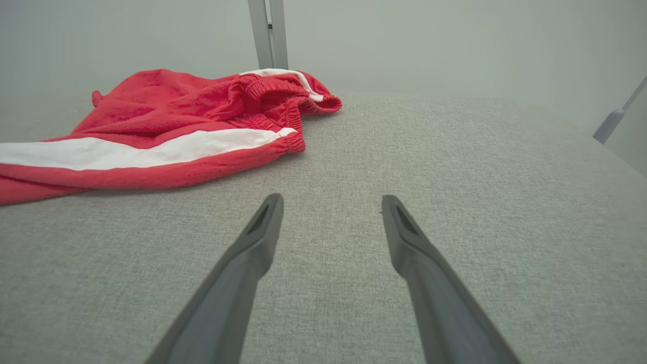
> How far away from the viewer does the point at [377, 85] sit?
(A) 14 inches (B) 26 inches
B
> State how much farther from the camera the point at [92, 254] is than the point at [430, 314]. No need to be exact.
4 inches.
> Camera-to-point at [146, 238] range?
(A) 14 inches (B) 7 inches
B
